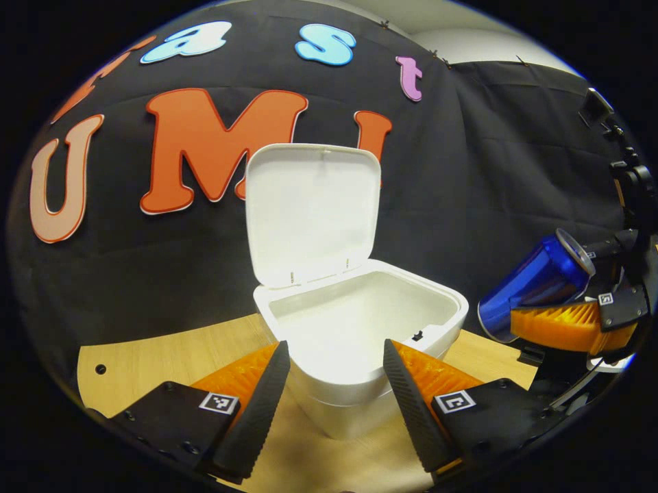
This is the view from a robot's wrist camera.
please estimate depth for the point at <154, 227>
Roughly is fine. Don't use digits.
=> Fourteen inches
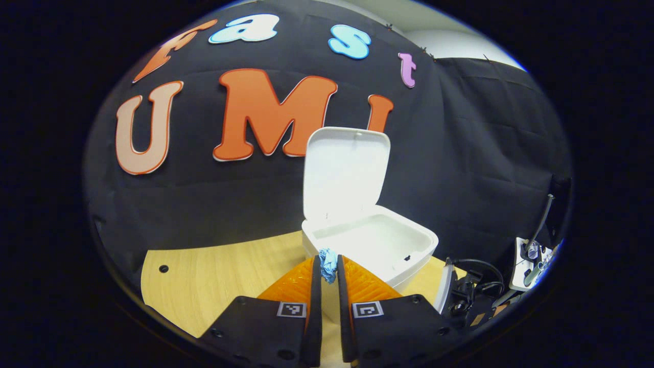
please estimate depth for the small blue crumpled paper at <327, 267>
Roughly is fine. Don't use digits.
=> Five inches
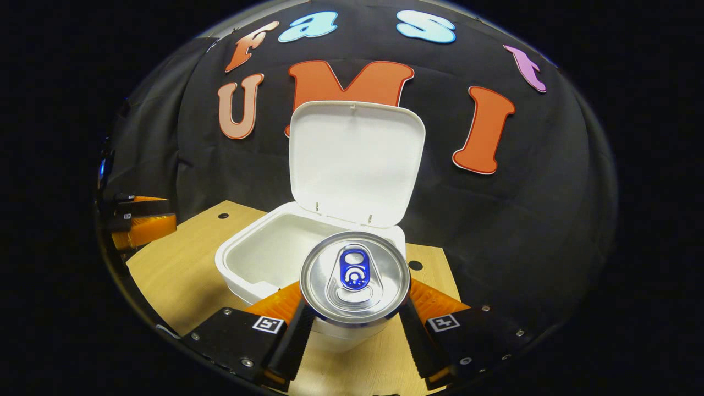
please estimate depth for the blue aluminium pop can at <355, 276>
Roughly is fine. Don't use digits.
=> Four inches
